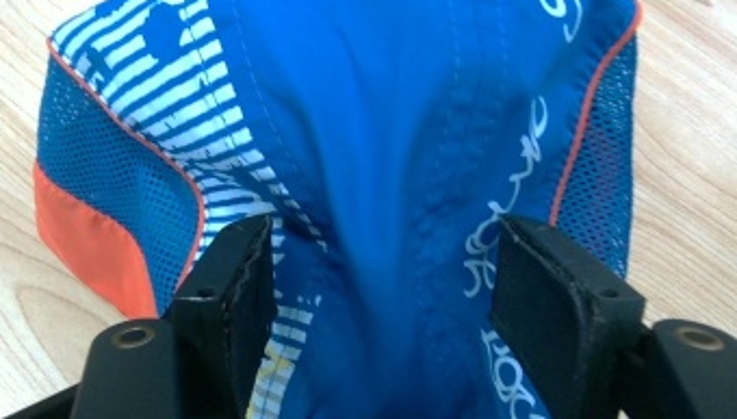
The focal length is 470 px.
distance between the spot at pixel (282, 42) and the cap near (376, 98) (millimeters): 22
range to the cap near (376, 98) (millimeters): 97
distance camera to the spot at pixel (675, 209) (millimeters): 207
camera-to-spot at pixel (202, 302) distance (millimeters): 65
the spot at pixel (677, 218) vs the spot at pixel (282, 42) closest: spot at pixel (282, 42)
camera-to-spot at pixel (241, 144) distance (millimeters): 94
